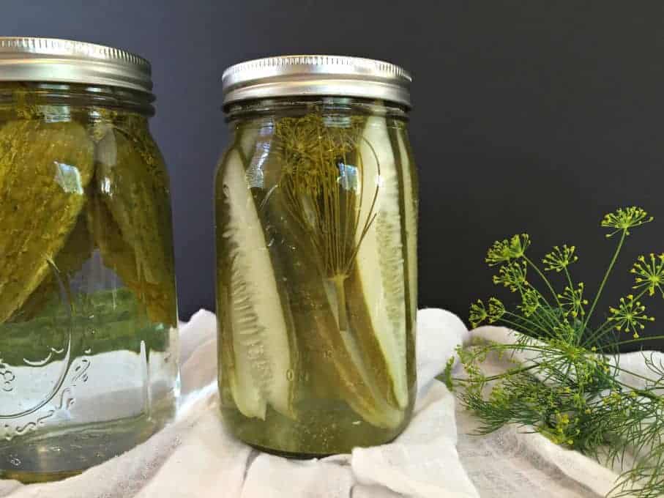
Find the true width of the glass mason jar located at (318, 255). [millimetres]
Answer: 88mm
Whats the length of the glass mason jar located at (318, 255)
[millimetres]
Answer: 180mm
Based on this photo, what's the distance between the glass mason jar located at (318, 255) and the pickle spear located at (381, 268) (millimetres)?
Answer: 30mm
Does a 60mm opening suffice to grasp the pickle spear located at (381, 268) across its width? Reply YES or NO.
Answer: YES
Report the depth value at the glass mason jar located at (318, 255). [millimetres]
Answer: 344mm
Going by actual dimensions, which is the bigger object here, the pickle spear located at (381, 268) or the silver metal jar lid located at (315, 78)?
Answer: the pickle spear
